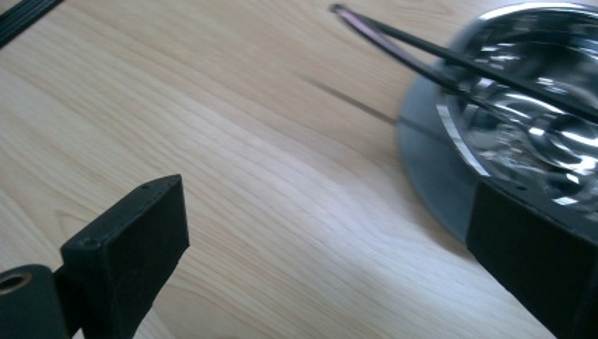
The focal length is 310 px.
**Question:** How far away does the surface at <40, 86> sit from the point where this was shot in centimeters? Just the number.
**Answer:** 23.1

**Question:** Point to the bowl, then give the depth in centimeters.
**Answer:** <536, 127>, 17.7 cm

